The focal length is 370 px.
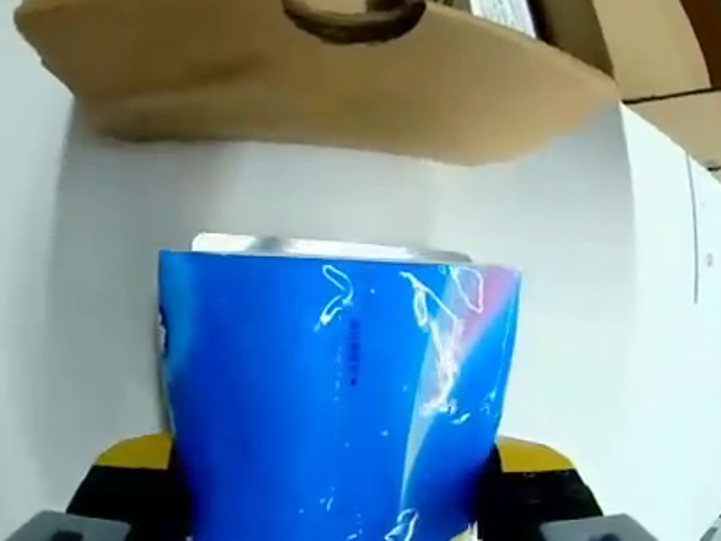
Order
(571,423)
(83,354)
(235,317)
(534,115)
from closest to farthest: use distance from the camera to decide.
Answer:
(235,317) → (534,115) → (83,354) → (571,423)

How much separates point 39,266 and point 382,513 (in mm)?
160

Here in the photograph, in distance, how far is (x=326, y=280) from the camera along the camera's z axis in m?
0.07

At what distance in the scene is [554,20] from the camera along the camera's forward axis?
94mm

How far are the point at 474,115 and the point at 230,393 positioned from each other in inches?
4.09

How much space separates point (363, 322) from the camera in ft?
0.23

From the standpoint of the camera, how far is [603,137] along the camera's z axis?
0.634 feet

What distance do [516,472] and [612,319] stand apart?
163mm

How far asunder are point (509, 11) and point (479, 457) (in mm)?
138

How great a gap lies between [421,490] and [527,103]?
0.11 meters

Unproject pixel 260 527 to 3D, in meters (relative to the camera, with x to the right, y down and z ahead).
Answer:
(-0.022, 0.060, 0.069)

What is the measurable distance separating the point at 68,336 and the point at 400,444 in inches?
5.45

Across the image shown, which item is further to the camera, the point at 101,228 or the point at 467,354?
the point at 101,228

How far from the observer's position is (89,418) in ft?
0.39

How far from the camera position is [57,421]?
115 mm

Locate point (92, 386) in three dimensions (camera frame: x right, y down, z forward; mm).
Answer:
(-111, 50, 121)

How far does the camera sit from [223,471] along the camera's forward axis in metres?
0.07

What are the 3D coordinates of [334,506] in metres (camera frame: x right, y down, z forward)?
(-0.004, 0.053, 0.071)

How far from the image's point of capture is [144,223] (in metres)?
0.13

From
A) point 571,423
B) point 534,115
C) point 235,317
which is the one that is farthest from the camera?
point 571,423

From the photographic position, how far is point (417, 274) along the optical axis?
0.246 feet

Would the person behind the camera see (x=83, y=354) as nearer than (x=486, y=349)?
No
